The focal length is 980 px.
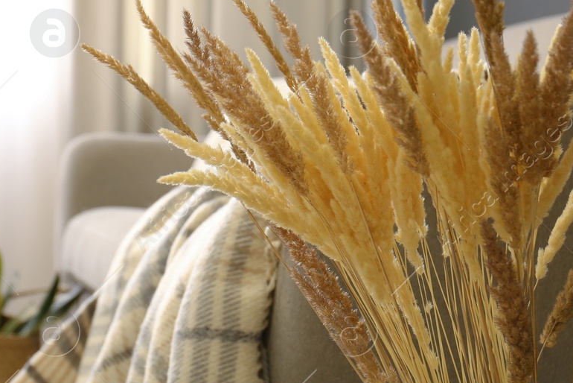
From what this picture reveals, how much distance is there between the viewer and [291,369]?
867mm

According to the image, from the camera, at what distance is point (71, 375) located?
123 cm

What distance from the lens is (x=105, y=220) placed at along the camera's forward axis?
1.86m

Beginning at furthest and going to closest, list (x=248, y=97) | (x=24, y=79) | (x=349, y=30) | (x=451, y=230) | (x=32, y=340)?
(x=24, y=79) > (x=349, y=30) > (x=32, y=340) > (x=451, y=230) > (x=248, y=97)

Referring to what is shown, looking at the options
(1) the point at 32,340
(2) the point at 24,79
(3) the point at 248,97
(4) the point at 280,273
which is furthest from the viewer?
(2) the point at 24,79

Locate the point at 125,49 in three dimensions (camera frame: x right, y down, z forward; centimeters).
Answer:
(-46, -41, 278)

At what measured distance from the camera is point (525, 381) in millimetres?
381

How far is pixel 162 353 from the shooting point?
0.99 metres

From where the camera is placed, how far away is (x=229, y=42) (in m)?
2.83

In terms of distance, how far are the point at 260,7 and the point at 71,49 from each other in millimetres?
572

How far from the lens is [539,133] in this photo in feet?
1.12

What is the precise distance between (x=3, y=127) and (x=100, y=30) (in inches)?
15.2

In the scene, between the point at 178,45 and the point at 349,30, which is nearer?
the point at 349,30

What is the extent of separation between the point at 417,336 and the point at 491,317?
0.10 feet

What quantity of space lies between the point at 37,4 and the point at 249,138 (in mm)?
2477

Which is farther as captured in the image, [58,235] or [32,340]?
[58,235]

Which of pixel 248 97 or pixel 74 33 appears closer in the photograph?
pixel 248 97

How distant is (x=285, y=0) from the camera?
2.97 meters

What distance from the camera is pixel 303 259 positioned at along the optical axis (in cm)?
44

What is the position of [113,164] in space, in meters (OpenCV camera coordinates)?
(-0.41, -0.06, 2.30)

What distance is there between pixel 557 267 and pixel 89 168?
1.59m

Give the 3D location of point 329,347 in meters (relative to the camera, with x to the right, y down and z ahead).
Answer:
(0.04, 0.13, 0.84)

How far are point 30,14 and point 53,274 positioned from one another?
0.73 metres
